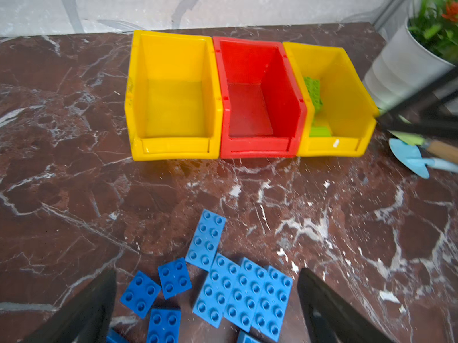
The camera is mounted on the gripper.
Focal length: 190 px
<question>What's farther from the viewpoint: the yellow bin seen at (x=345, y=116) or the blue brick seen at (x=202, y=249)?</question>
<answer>yellow bin</answer>
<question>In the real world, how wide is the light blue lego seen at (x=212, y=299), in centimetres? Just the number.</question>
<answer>3.2</answer>
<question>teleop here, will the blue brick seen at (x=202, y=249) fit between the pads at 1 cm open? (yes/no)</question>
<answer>No.</answer>
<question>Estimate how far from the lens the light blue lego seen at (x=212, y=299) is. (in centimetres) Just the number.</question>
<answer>21.7</answer>
